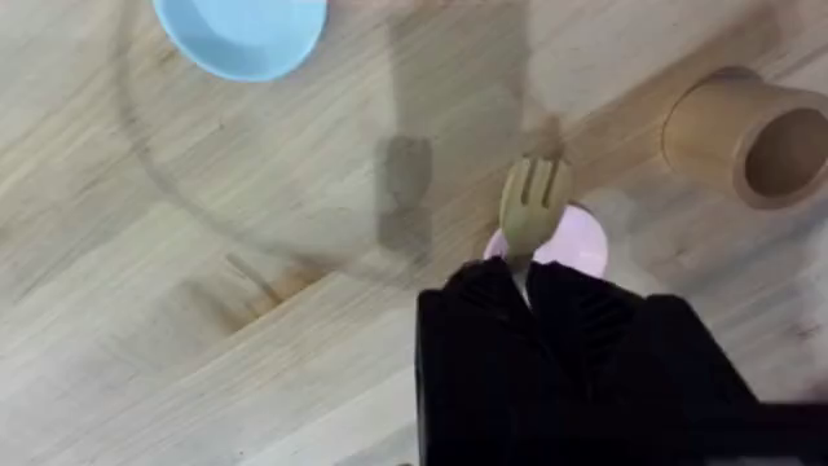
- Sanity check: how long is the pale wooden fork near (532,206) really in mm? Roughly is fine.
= 41
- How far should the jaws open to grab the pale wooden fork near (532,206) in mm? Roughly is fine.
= 25
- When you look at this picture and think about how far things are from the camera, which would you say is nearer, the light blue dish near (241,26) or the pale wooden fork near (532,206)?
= pale wooden fork
